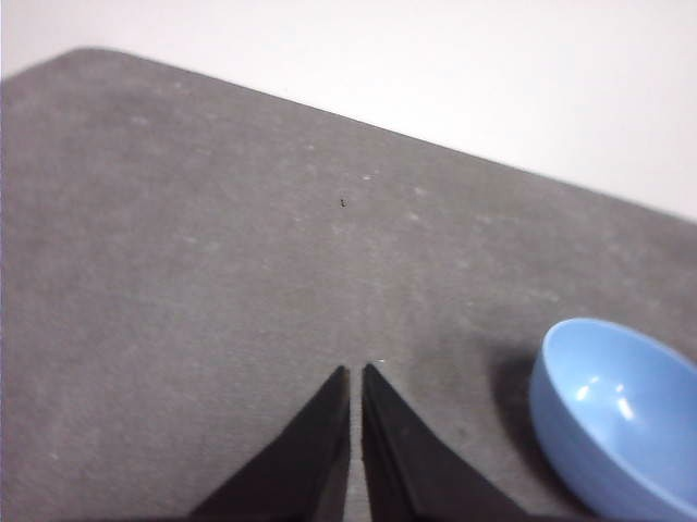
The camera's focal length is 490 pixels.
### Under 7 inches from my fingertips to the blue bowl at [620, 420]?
no

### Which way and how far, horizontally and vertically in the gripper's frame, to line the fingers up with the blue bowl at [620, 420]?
right by 6.6 inches; down by 5.3 inches

